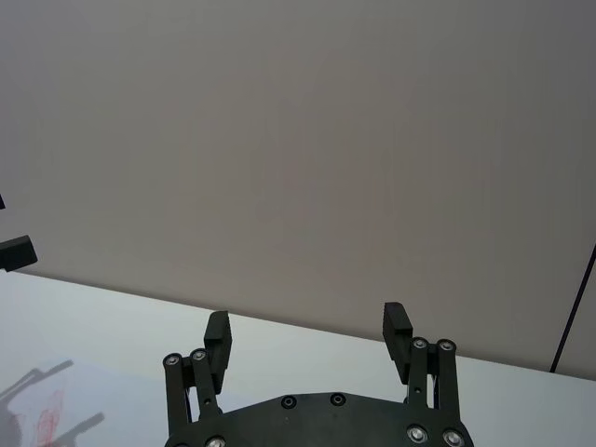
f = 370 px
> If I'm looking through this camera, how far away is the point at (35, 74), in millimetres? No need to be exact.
424 mm
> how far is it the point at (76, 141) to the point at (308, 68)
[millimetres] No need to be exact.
305 mm
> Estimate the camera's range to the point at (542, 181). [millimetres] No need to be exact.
313 mm
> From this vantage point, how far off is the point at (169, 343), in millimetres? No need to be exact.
412 mm
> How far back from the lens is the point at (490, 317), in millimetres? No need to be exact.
374 mm
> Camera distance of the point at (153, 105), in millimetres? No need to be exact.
395 mm
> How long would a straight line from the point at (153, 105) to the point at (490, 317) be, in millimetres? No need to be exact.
420 mm
